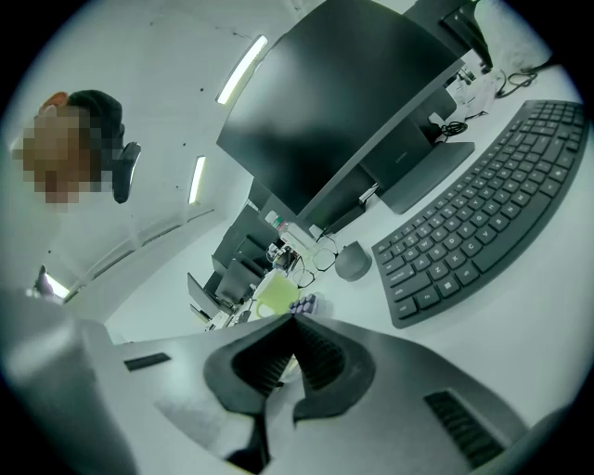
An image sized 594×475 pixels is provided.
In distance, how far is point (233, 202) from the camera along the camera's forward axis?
378.0cm

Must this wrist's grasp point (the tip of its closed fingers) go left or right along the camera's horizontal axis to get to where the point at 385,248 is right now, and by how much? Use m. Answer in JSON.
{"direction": "right", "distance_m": 0.128}

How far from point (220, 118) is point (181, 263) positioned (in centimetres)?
320.2

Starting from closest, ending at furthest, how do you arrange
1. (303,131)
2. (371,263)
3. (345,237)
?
(371,263)
(303,131)
(345,237)

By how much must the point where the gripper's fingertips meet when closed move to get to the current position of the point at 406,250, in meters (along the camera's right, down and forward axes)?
(0.136, -0.042, 0.035)

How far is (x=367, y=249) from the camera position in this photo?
0.241 meters

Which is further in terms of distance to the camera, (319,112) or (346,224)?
(346,224)

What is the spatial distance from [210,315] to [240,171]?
10.775 feet

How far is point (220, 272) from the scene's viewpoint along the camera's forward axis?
1305 millimetres

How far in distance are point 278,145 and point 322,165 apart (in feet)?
0.341

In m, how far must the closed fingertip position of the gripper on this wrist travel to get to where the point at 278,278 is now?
0.221

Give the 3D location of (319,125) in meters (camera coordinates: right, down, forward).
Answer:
(0.044, -0.218, 0.219)

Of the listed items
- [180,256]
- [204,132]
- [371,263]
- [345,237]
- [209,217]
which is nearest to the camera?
[371,263]

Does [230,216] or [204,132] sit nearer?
[204,132]

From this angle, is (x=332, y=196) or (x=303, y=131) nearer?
(x=303, y=131)

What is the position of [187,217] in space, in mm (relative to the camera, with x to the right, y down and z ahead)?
(-2940, -631, 3191)

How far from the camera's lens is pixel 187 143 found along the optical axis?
6.244 ft

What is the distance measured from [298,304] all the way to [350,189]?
1.174 ft

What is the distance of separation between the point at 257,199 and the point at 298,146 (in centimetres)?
67.6

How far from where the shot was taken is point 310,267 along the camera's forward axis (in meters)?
0.406

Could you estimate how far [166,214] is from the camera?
104.29 inches

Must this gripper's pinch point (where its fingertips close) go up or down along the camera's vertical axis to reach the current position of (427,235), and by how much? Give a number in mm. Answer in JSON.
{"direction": "up", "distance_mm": 60}

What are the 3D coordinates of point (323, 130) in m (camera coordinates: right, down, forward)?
(0.051, -0.208, 0.222)

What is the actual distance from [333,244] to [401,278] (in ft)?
0.864

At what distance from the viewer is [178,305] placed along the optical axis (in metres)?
2.183

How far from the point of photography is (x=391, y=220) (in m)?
0.233

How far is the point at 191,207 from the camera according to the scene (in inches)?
130.67
